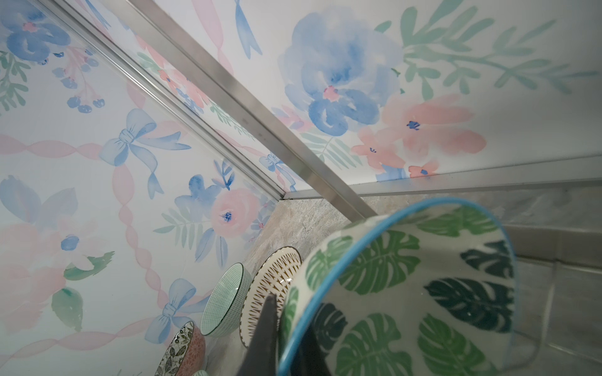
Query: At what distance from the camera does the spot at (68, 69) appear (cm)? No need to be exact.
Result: 47 centimetres.
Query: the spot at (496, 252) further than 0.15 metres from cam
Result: Nope.
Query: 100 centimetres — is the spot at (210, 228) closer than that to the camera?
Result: Yep.
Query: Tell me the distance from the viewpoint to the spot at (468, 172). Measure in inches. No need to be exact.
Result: 9 inches.
